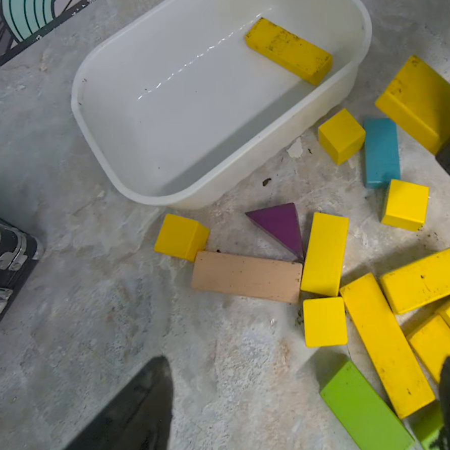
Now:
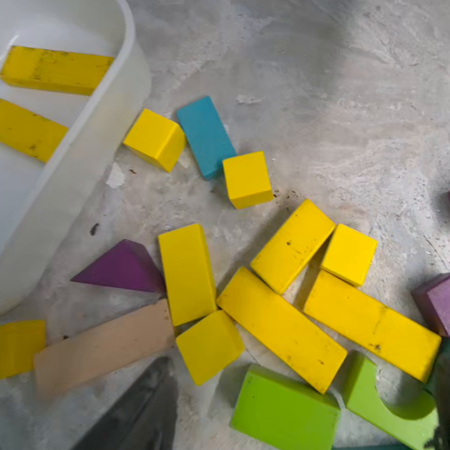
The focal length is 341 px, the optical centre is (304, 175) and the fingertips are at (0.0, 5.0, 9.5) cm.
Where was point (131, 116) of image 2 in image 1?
[328, 108]
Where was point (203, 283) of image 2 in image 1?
[334, 268]
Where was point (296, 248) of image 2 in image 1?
[427, 284]
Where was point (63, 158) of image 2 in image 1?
[281, 125]
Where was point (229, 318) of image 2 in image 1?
[345, 308]
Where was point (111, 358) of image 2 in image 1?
[245, 286]
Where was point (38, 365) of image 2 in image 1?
[197, 261]
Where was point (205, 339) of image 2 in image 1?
[326, 316]
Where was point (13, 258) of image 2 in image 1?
[218, 181]
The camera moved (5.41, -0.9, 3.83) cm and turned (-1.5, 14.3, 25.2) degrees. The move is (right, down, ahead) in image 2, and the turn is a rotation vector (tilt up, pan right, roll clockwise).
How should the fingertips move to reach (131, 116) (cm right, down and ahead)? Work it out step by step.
Match in image 1: (328, 108)
Lens distortion: small
Without the rotation = (328, 108) rotated by (1.5, -14.3, -25.2) degrees = (211, 112)
Parallax in x = 211 - 131 = 80 px
Pixels from centre = 211 - 304 = -93 px
Depth = (focal length * move right - pixels from centre * move ahead) / parallax = (341 * 5.41 - (-93) * 3.83) / 80 = (1844.81 - (-356.19)) / 80 = 2201 / 80 = 27.5 cm
Right of the camera ~ -14.0 cm
Down from the camera ~ -4.5 cm
Offset = (right, down, depth) - fingertips = (-14.0, -4.5, 27.5) - (0.0, 5.0, 9.5) = (-14.0, -9.5, 18.0) cm
Is that point where the fingertips would close? no
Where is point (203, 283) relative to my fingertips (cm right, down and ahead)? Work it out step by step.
Match in image 1: (334, 268)
Lens distortion: small
Without the rotation = (334, 268) rotated by (1.5, -14.3, -25.2) degrees = (286, 255)
Parallax in x = 286 - 203 = 83 px
Pixels from centre = 286 - 304 = -18 px
Depth = (focal length * move right - pixels from centre * move ahead) / parallax = (341 * 5.41 - (-18) * 3.83) / 83 = (1844.81 - (-68.94)) / 83 = 1913.75 / 83 = 23.1 cm
Right of the camera ~ -6.9 cm
Down from the camera ~ 6.8 cm
Offset = (right, down, depth) - fingertips = (-6.9, 6.8, 23.1) - (0.0, 5.0, 9.5) = (-6.9, 1.8, 13.6) cm
Is that point where the fingertips would close? no
